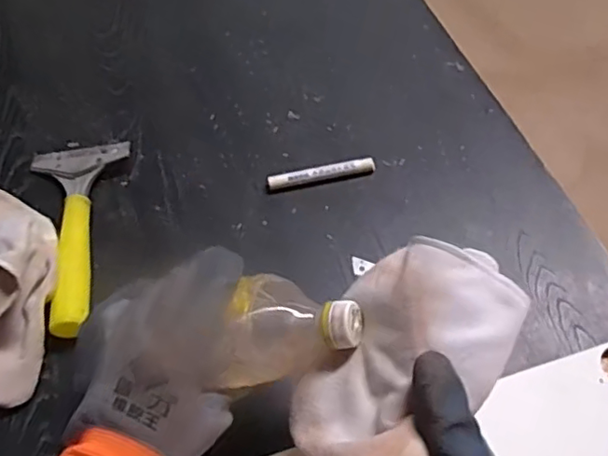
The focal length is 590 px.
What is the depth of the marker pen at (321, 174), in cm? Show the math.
Opposite edges: (266, 184), (375, 164)
True size parallel to the image plane: about 11.3 cm
Size in the image = sqrt((375 - 266)^2 + (184 - 164)^2) = 111 px
Depth = focal length * true size / size in the image = 590 * 11.3 / 111 = 60.1 cm
